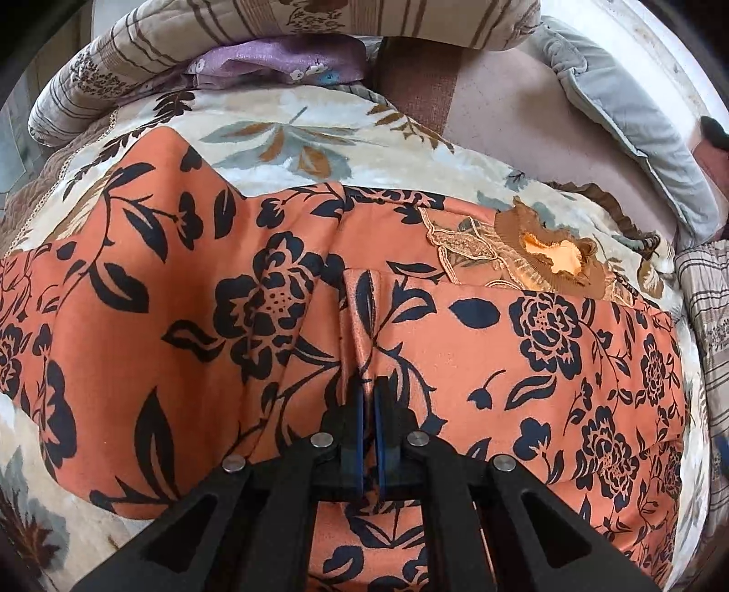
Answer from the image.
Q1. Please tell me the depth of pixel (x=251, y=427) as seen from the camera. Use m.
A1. Seen from the camera, pixel (x=251, y=427) lies at a depth of 0.098m.

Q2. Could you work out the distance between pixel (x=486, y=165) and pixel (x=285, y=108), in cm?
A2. Going straight from pixel (x=486, y=165) to pixel (x=285, y=108) covers 24.4cm.

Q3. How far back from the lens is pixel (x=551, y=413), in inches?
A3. Along the camera's viewing axis, pixel (x=551, y=413) is 5.1in out.

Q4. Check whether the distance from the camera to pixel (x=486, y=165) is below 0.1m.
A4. no

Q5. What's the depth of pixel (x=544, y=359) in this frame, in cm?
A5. Along the camera's viewing axis, pixel (x=544, y=359) is 14.6cm out.

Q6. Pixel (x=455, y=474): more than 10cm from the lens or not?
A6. no

